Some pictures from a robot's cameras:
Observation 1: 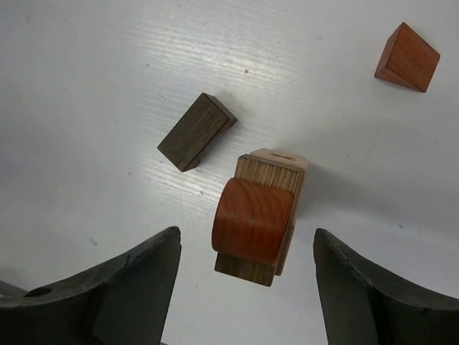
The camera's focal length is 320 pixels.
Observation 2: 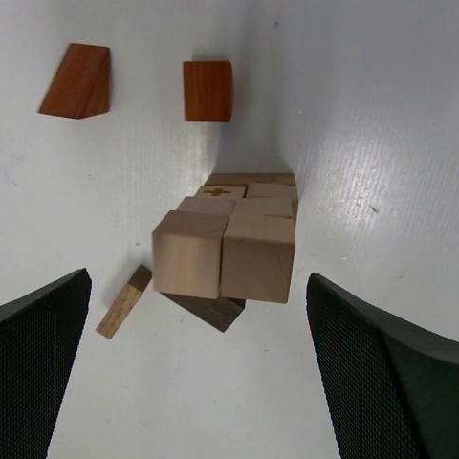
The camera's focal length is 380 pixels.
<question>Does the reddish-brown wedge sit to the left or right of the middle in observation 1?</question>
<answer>Right.</answer>
